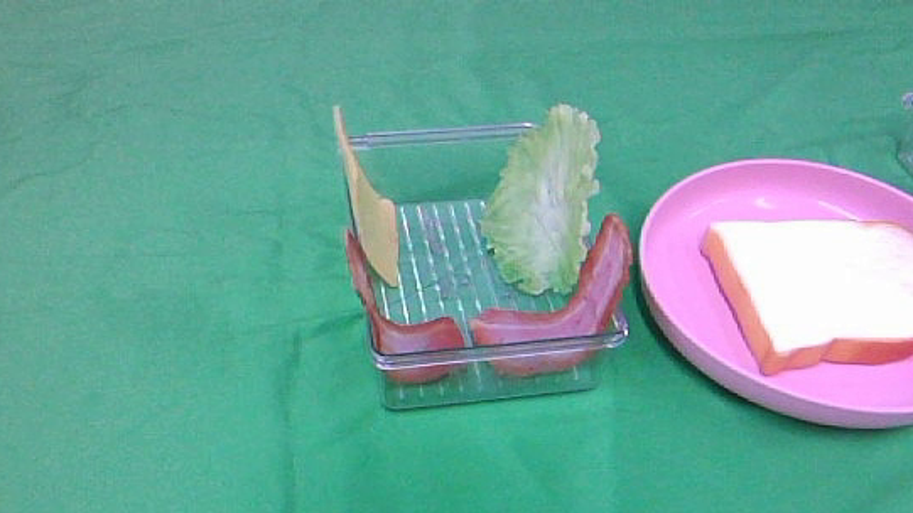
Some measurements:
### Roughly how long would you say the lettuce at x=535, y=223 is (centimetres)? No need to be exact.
11

